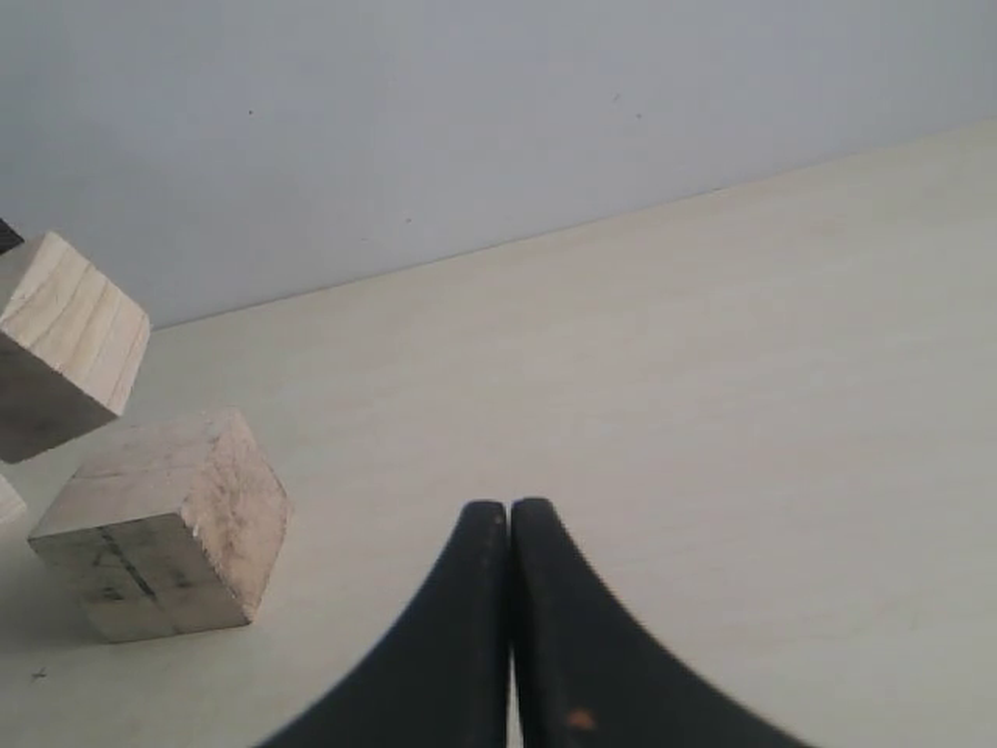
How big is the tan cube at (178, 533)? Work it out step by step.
Actual span ≈ 11.6 cm
Edges: (110, 449), (249, 621)
Apparent span = sqrt((249 - 110)^2 + (621 - 449)^2) = 221 px
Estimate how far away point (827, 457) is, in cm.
37.9
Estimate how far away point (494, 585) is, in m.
0.091
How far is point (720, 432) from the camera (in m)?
0.413
